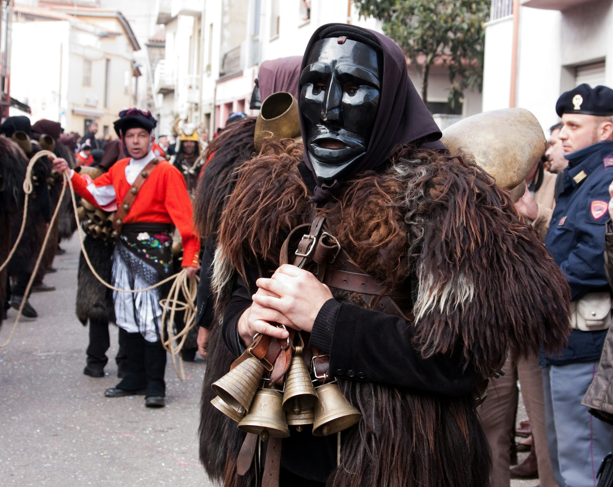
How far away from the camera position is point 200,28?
33.2m

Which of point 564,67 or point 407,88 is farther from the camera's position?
point 564,67

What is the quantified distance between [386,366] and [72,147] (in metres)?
11.3

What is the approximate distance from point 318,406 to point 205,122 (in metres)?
30.3

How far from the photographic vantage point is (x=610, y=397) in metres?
3.00

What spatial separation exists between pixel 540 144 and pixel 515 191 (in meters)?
0.41

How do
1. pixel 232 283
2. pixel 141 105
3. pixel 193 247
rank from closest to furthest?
pixel 232 283 → pixel 193 247 → pixel 141 105

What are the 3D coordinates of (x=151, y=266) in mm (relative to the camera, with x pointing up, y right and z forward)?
(-167, -1141, 5638)

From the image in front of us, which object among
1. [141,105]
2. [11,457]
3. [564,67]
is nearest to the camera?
[11,457]

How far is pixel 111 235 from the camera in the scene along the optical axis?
5.81 metres

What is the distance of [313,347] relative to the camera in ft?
6.36

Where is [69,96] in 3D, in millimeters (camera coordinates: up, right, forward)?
(8797, -14161, 45914)

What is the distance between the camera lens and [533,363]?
12.5ft

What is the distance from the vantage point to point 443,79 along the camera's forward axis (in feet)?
49.9

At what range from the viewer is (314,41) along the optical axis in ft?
6.87

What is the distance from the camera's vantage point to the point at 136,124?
18.4ft

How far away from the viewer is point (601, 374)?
3.06 metres

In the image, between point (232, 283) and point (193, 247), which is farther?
point (193, 247)

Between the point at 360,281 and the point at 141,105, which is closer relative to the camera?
the point at 360,281

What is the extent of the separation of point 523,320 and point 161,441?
3638mm

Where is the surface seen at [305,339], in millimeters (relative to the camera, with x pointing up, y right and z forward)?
(-245, -2, 1959)

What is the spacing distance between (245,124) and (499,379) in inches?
69.4

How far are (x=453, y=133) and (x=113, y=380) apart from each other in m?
4.61
